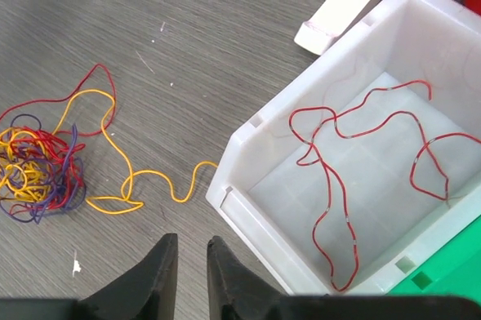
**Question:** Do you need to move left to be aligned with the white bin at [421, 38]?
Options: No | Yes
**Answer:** No

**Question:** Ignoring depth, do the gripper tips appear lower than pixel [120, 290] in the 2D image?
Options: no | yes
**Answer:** no

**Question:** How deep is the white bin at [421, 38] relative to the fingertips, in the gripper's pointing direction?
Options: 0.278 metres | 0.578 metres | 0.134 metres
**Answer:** 0.134 metres

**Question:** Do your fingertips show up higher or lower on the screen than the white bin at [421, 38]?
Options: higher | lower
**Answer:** lower

